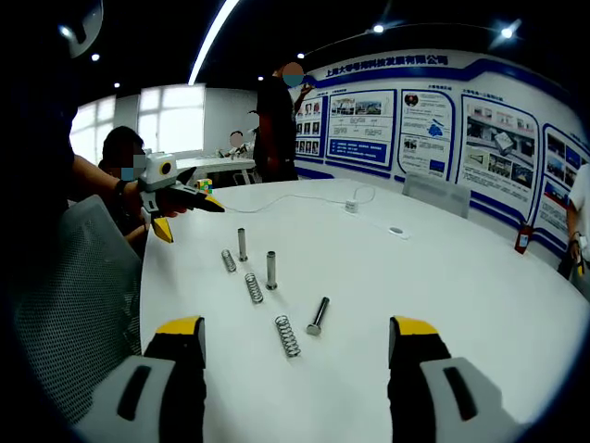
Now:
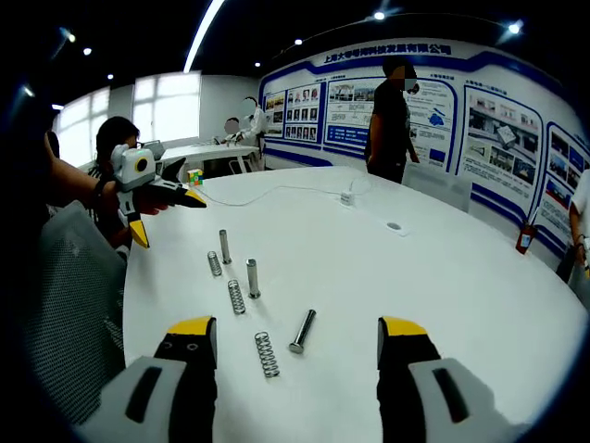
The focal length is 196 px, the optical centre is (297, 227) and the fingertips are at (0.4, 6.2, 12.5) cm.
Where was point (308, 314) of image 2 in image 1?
[323, 301]
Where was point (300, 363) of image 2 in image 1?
[317, 344]
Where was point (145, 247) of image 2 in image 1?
[169, 242]
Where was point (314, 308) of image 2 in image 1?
[327, 296]
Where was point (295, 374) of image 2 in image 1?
[313, 355]
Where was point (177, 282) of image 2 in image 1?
[195, 276]
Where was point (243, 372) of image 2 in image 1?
[262, 354]
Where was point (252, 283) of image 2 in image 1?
[270, 275]
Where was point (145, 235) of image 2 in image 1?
[170, 231]
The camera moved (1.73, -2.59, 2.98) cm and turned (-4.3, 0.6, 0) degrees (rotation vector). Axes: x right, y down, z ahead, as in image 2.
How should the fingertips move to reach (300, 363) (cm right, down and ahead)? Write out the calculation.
Same point in image 1: (317, 344)
Lens distortion: too large to triangulate
Depth by eye ≈ 16.7 cm
Right of the camera ≈ 0.3 cm
Down from the camera ≈ 14.0 cm
Offset = (right, down, depth) − fingertips = (0.3, 14.0, 16.7) − (0.4, 6.2, 12.5) = (-0.1, 7.8, 4.2) cm
Between the fingers? no
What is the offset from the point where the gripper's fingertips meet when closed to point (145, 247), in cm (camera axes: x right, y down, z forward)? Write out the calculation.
Same point in image 1: (169, 242)
Lens distortion: too large to triangulate
Depth by eye ≈ 20.7 cm
Right of the camera ≈ -20.7 cm
Down from the camera ≈ 2.7 cm
Offset = (right, down, depth) − fingertips = (-20.7, 2.7, 20.7) − (0.4, 6.2, 12.5) = (-21.1, -3.5, 8.2) cm
Between the fingers? no
